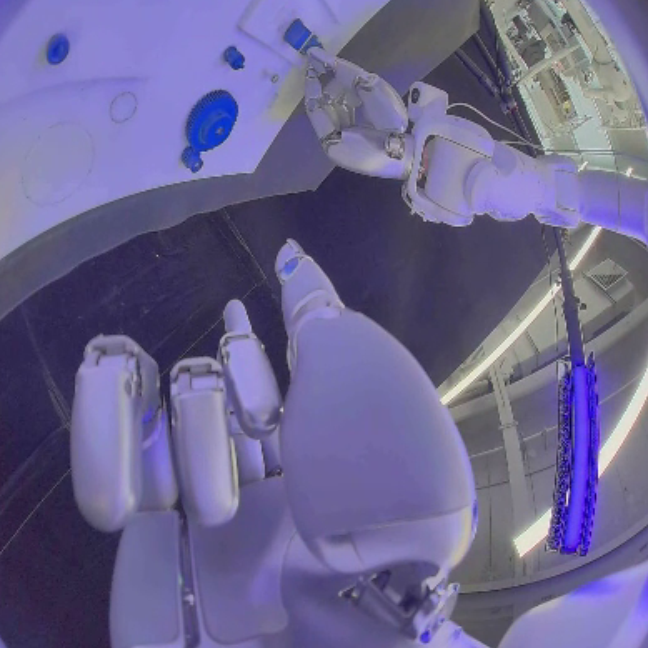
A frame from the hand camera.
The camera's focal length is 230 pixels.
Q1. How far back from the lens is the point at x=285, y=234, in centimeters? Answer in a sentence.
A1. In camera coordinates, the point at x=285, y=234 has a depth of 91.0 cm.

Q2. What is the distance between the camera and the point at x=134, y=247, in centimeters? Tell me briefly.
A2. The depth at the point at x=134, y=247 is 57.4 cm.

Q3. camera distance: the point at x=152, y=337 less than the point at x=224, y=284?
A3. Yes

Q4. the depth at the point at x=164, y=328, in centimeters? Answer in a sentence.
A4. The camera sees the point at x=164, y=328 at a depth of 61.7 cm.

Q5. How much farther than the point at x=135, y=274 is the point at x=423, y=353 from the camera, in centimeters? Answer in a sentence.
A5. Measured from the camera, the point at x=423, y=353 sits behind the point at x=135, y=274 by 50.3 cm.

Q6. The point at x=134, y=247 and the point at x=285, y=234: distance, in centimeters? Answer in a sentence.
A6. A straight line from the point at x=134, y=247 to the point at x=285, y=234 would be 58.6 cm long.

